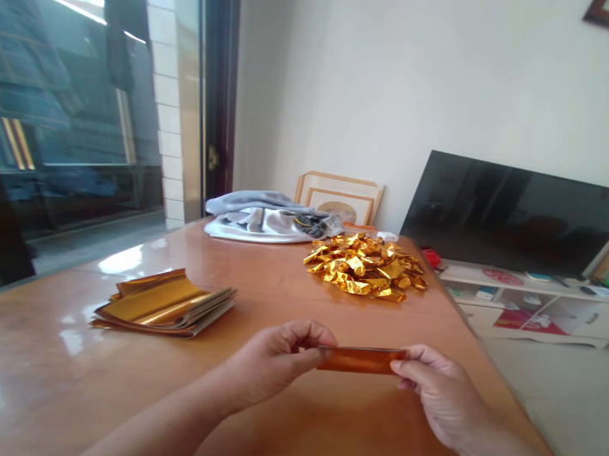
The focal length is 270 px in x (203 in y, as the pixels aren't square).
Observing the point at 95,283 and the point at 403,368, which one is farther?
the point at 95,283

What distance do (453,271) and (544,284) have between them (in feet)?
2.08

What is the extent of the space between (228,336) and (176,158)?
134.6cm

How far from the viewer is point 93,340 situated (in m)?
0.43

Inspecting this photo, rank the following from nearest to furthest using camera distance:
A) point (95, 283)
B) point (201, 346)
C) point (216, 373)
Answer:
point (216, 373) < point (201, 346) < point (95, 283)

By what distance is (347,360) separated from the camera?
0.31 m

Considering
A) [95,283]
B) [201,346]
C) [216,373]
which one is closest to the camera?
[216,373]

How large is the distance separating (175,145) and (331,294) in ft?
4.16

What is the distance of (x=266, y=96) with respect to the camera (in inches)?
64.82

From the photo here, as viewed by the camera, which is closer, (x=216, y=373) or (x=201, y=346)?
(x=216, y=373)

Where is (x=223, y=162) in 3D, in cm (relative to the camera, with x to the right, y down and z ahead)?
(-35.2, -40.5, 149.8)

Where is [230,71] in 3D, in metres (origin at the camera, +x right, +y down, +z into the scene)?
(-0.260, -0.822, 1.320)

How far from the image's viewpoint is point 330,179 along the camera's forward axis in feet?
5.43

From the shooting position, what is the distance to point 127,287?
0.50 meters

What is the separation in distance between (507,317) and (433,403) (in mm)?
1835

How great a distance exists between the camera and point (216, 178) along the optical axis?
152.1cm

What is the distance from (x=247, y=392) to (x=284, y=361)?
41mm

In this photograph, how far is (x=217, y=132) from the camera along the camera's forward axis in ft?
4.67

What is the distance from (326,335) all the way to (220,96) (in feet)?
4.63

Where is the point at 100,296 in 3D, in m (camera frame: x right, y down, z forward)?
(-0.332, 0.160, 0.551)

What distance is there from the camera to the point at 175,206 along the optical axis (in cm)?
166.9

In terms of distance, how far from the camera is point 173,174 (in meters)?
1.59
